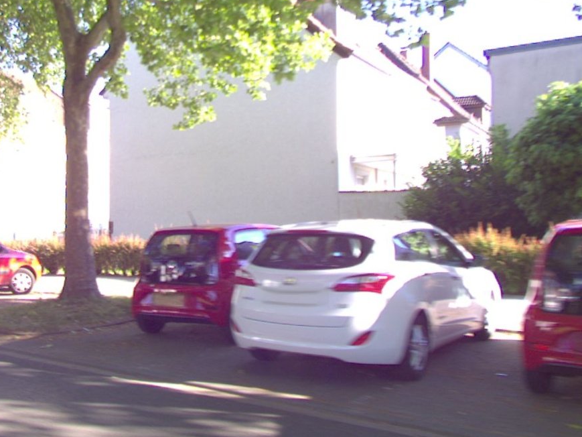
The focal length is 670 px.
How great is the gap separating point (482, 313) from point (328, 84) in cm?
1529

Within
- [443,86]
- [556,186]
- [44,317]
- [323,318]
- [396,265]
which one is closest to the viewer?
[323,318]

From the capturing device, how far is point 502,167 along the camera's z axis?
17627mm

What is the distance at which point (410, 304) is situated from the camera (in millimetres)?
6332

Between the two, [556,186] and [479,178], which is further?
[479,178]

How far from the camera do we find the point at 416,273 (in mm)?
6546

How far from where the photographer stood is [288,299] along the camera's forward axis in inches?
246

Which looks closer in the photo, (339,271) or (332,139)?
(339,271)

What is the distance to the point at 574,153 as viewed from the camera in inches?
567

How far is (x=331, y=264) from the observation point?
22.6 ft

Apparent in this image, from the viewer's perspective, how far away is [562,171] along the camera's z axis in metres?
15.2

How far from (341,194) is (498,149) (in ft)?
18.9

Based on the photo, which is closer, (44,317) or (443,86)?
(44,317)

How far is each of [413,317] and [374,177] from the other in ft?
63.8

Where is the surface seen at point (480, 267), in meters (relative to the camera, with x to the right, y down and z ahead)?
(2.14, 0.55, 8.31)

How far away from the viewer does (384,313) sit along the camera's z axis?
600 cm

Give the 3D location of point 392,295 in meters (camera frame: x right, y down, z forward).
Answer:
(0.86, 0.66, 6.12)

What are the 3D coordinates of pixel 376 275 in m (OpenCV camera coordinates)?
(0.73, 0.50, 6.18)

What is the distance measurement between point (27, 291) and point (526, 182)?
1125cm

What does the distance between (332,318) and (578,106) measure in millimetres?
10868

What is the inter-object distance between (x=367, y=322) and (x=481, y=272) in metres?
3.15

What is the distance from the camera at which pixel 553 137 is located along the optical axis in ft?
48.3

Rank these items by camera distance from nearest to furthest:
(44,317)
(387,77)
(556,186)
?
(44,317)
(556,186)
(387,77)
